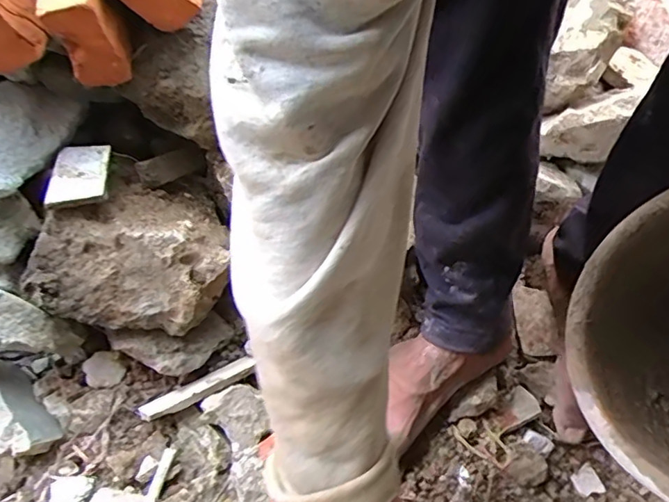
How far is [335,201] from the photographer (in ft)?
0.89

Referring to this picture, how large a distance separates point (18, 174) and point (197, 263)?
15.9 cm

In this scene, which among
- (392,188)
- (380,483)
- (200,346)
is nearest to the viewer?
(392,188)

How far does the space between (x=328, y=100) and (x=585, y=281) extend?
286 mm

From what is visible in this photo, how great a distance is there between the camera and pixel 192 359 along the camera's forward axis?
19.65 inches

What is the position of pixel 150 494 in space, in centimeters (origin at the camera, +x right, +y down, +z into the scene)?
(-15.6, 20.7, 46.5)

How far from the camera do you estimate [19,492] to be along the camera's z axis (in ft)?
1.61

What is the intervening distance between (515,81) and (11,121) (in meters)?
0.41

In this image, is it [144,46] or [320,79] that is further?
[144,46]

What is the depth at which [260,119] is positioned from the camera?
0.834 feet

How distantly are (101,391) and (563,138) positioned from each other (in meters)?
0.55

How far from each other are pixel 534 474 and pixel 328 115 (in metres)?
0.43

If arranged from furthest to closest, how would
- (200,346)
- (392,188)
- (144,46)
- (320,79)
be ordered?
(200,346)
(144,46)
(392,188)
(320,79)

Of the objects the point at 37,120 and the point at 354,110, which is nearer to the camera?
the point at 354,110

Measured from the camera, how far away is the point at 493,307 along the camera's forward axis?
501 millimetres

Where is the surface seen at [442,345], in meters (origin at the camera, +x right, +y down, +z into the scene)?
(0.103, 0.091, 0.517)

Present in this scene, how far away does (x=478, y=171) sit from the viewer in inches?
17.23

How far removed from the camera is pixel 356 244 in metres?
0.29

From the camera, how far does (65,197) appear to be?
1.459 feet

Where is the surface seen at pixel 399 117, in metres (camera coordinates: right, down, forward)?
(0.034, -0.070, 0.282)

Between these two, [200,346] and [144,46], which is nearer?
[144,46]

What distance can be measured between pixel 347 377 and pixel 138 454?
268mm

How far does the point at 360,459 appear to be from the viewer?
1.072ft
